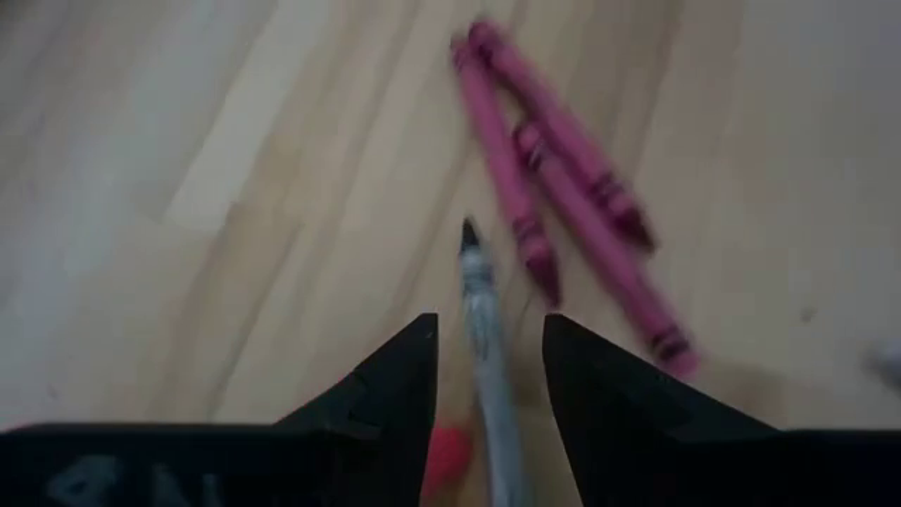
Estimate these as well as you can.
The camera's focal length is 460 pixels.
**If this photo were flipped vertically, which side would the pink crayon seen at (x=608, y=254) be on, right or left?**
right

**Counting pixel columns from the left edge, does the pink crayon seen at (x=608, y=254) come after the middle column?**
yes

